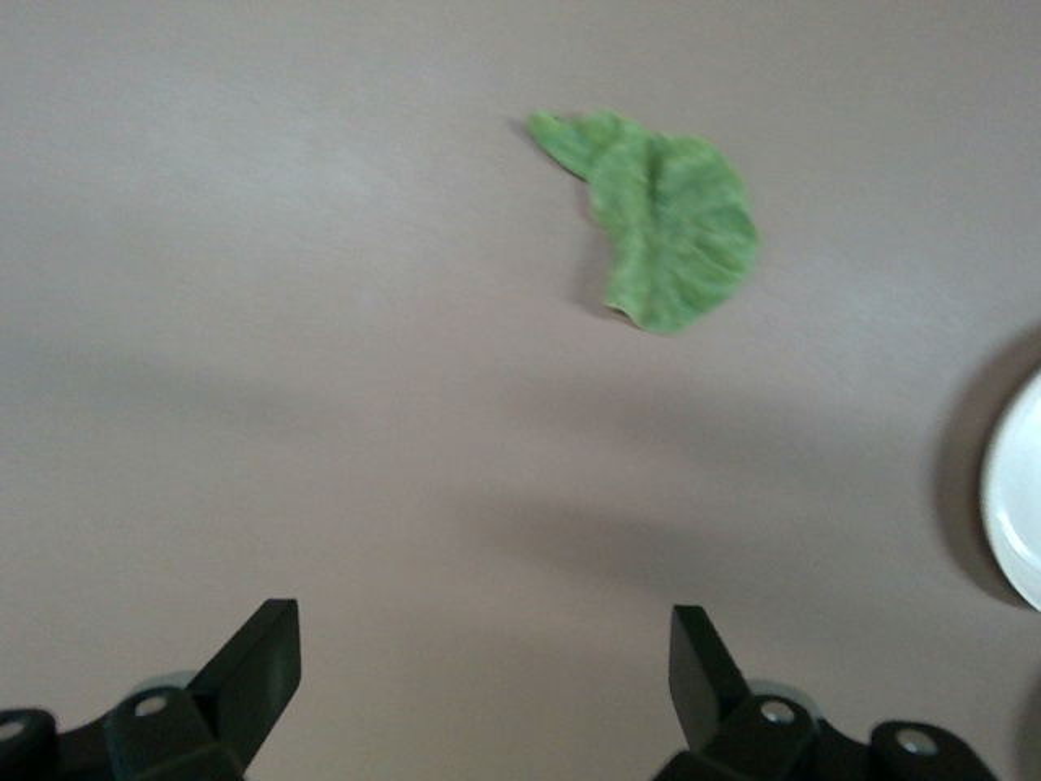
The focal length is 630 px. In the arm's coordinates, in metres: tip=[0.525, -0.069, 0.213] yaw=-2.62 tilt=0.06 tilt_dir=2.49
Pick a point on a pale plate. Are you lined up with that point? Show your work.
Pale plate: at (1010, 492)
Where the gripper would land: (499, 448)
Offset right in the image ≈ 0.312 m
Offset up in the image ≈ -0.034 m
Image right, in the arm's axes = (cos(yaw), sin(yaw)) = (cos(-2.62), sin(-2.62)) = (-0.867, -0.498)
Image up, in the arm's axes = (-sin(yaw), cos(yaw)) = (0.498, -0.867)
Move = offset right × image right + offset up × image up = 0.312 × (-0.867, -0.498) + (-0.034) × (0.498, -0.867) = (-0.287, -0.126) m
Goal = tip + move = (0.525, -0.069) + (-0.287, -0.126) = (0.238, -0.195) m
Distance to move = √((-0.287)² + (-0.126)²) = 0.313 m
Lined up (within 0.02 m)? 0.313 ≥ 0.02, so no
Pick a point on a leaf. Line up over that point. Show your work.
Leaf: at (667, 194)
Where the gripper would land: (499, 448)
Offset right in the image ≈ 0.097 m
Offset up in the image ≈ 0.145 m
Image right, in the arm's axes = (cos(yaw), sin(yaw)) = (cos(-2.62), sin(-2.62)) = (-0.867, -0.498)
Image up, in the arm's axes = (-sin(yaw), cos(yaw)) = (0.498, -0.867)
Move = offset right × image right + offset up × image up = 0.097 × (-0.867, -0.498) + 0.145 × (0.498, -0.867) = (-0.012, -0.174) m
Goal = tip + move = (0.525, -0.069) + (-0.012, -0.174) = (0.513, -0.243) m
Distance to move = √((-0.012)² + (-0.174)²) = 0.174 m
Already lined up (within 0.02 m)? 0.174 ≥ 0.02, so no
